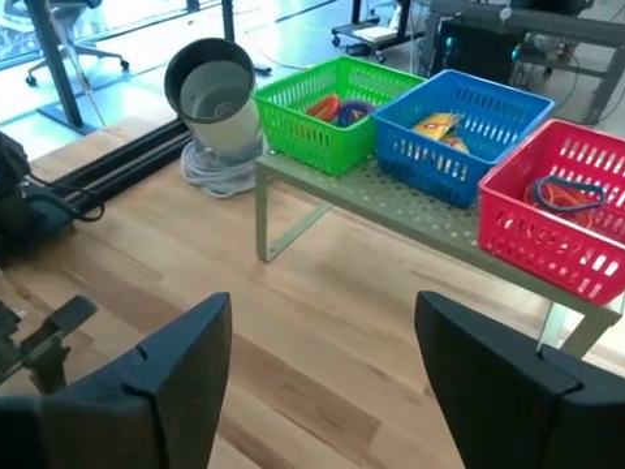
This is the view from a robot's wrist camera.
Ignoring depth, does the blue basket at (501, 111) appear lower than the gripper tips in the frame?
no
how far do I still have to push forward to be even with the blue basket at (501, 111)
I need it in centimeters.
34.6 cm
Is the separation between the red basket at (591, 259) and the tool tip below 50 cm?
yes
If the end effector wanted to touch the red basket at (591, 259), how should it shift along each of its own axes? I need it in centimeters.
17.6 cm right, 5.2 cm down and 14.3 cm forward
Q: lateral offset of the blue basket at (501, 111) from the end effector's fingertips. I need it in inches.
7.9 in right
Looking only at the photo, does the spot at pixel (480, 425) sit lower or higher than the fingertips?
lower
